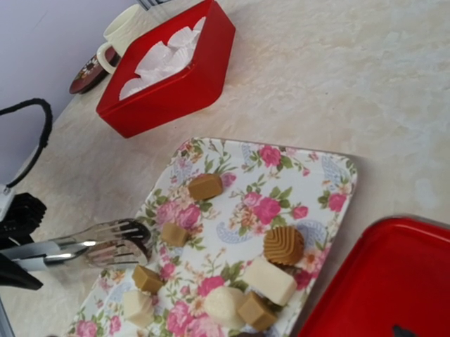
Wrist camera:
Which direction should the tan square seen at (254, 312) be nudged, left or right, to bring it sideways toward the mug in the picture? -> Left
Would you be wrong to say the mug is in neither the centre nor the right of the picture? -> No
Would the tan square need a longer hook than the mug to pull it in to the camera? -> No
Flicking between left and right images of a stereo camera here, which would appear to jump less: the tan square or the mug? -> The mug
